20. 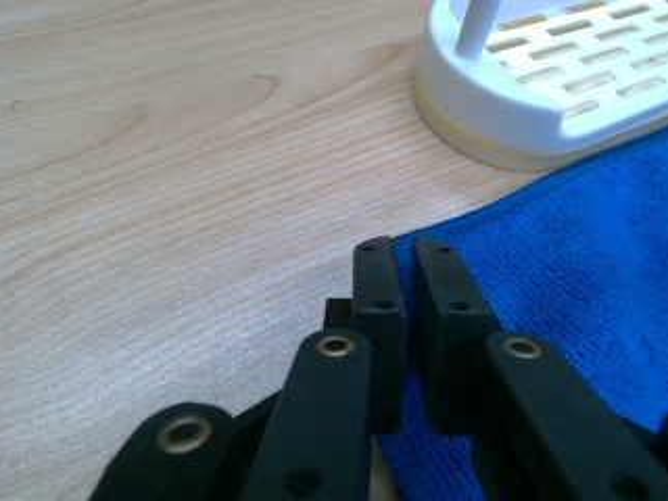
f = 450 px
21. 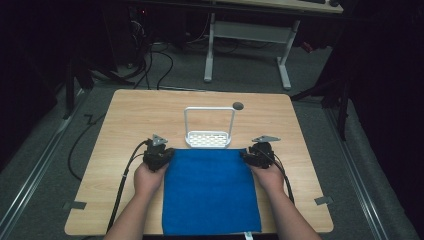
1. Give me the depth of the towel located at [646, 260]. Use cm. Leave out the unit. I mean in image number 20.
12.3
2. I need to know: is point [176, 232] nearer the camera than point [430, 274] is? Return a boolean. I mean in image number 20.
False
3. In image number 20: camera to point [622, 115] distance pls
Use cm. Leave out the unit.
13.3
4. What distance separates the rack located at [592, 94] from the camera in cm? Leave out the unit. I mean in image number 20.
13.9
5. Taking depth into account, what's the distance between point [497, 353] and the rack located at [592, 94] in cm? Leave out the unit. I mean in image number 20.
11.2
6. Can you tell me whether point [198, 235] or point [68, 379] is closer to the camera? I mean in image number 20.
point [68, 379]
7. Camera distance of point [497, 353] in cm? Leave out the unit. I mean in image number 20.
6.7
